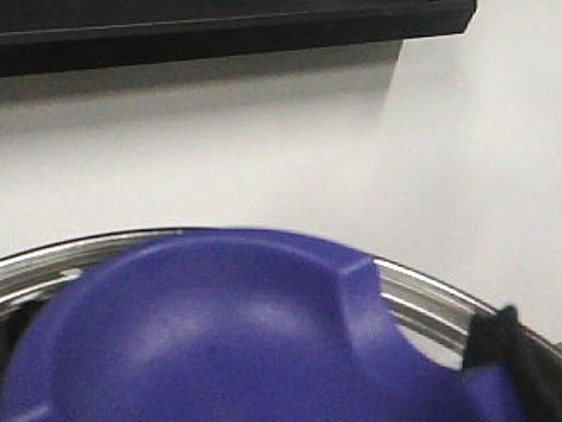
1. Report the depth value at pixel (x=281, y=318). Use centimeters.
The depth is 10.7 centimeters.
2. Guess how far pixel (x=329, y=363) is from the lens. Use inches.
It's 4.1 inches away.
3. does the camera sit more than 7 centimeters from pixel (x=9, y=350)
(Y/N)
Y
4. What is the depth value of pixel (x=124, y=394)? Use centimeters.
9.9 centimeters, roughly.
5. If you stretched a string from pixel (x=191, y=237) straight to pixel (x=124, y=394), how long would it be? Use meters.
approx 0.022 meters
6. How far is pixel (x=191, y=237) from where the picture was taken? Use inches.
Its depth is about 4.4 inches.
